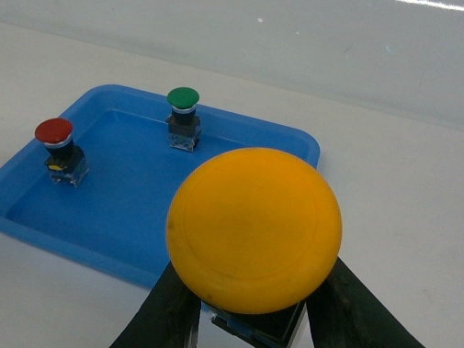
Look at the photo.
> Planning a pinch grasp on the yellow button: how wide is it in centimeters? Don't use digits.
Four centimetres
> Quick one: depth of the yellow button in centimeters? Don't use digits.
Seven centimetres
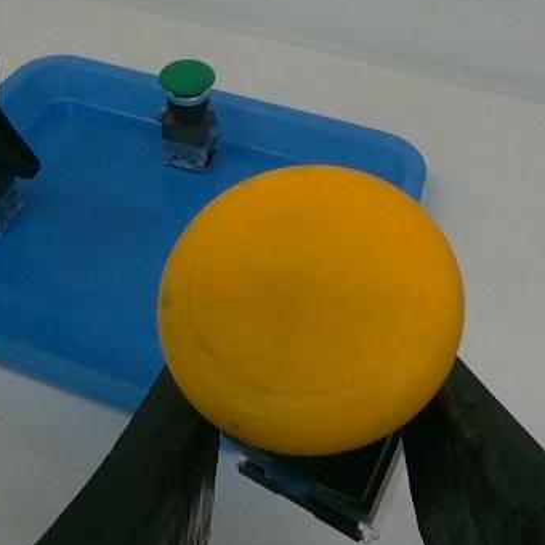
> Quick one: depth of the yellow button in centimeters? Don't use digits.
Seven centimetres
